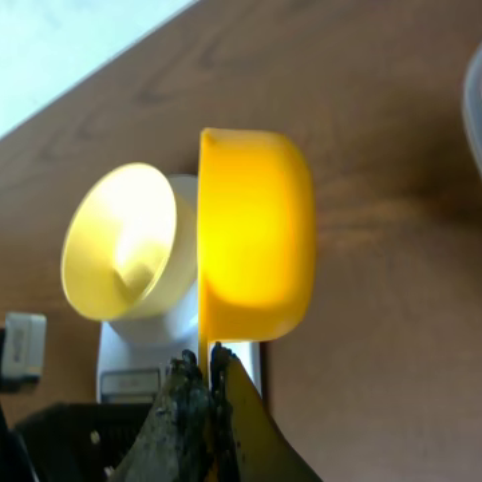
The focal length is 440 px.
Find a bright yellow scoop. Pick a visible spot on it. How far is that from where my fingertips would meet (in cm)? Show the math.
Where the fingertips would meet: pixel (193, 398), depth ≈ 9.5 cm
Bright yellow scoop: pixel (256, 193), depth ≈ 10.2 cm
Forward = object depth - fingertip depth = 10.2 - 9.5 = 0.7 cm
Right of the fingertips ≈ 1.5 cm
Down from the fingertips ≈ -4.6 cm
Total distance = sqrt(forward^2 + right^2 + down^2) = sqrt(0.7^2 + 1.5^2 + (-4.6)^2) = 4.9 cm
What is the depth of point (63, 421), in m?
0.234
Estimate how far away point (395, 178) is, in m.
0.288
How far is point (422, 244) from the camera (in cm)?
26.4
